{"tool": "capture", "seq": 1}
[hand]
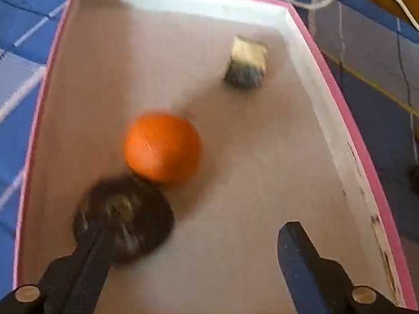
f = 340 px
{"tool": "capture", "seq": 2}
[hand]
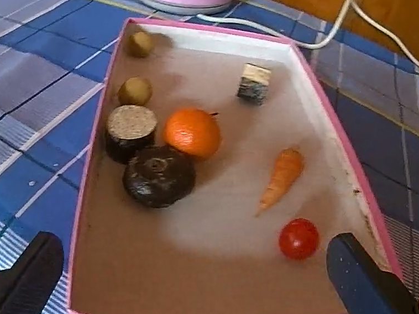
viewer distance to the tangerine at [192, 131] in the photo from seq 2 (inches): 9
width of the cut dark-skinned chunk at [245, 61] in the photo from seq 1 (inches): 1
